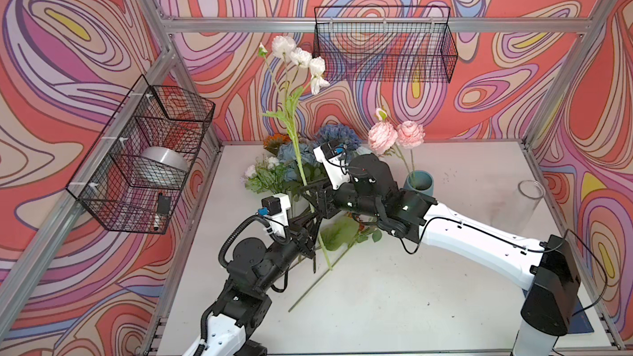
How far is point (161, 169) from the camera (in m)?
0.717
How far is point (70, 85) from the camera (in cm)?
64.4
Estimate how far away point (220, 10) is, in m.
0.910
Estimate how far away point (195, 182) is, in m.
1.132
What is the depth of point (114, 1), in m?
0.766
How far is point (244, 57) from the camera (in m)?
1.023
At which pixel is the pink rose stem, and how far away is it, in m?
(384, 138), 0.743 m
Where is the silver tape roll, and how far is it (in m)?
(163, 166), 0.712 m
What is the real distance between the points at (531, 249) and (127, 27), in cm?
100.2
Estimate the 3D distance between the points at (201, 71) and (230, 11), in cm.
23.0
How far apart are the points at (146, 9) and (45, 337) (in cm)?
77.6
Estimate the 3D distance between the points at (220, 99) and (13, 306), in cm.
77.6
